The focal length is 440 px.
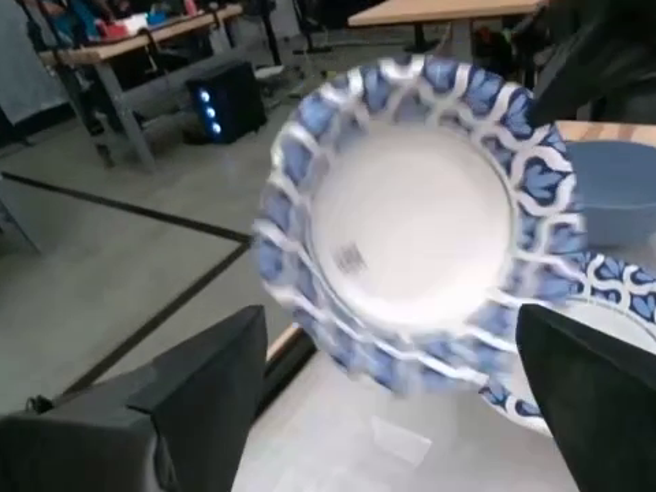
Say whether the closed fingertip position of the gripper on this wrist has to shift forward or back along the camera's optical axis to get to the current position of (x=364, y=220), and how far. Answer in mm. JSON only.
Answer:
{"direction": "forward", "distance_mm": 166}

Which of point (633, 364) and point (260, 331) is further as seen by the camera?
point (260, 331)

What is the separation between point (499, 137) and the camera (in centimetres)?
26.1

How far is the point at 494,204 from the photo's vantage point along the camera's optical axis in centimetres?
27.5

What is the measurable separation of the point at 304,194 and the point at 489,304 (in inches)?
5.22

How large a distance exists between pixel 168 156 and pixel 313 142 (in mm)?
4009

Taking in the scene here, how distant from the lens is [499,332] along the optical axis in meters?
0.256

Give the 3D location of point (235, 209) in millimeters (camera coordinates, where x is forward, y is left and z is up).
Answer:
(2864, 586, 231)

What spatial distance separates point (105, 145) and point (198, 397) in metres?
4.541

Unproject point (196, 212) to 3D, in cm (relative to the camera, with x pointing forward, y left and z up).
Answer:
(294.5, 86.1, 21.9)

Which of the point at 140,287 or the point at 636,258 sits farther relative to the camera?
the point at 140,287

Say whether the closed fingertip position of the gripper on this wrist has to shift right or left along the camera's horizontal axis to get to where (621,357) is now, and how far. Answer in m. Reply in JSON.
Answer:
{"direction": "right", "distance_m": 0.034}

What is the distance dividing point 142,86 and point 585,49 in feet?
12.258

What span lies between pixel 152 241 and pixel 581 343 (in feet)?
9.526

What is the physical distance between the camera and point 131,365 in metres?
1.887

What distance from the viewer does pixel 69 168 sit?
13.789 feet

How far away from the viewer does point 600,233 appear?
0.417m

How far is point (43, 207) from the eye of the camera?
141.24 inches

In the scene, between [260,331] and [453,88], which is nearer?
[260,331]

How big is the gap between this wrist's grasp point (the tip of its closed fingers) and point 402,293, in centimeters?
17.0

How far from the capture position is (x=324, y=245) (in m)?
0.268

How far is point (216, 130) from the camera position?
381.0cm

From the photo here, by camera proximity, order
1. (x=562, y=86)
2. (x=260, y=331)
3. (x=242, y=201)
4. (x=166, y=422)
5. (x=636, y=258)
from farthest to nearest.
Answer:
(x=242, y=201), (x=636, y=258), (x=562, y=86), (x=260, y=331), (x=166, y=422)

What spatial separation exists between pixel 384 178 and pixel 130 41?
340.8 cm

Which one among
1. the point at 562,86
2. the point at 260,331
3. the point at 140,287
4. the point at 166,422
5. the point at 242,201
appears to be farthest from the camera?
the point at 242,201

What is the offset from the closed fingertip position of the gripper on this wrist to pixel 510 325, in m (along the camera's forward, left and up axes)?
(0.147, -0.092, -0.027)

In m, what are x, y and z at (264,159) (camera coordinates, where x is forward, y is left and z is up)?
(3.441, 0.485, 0.668)
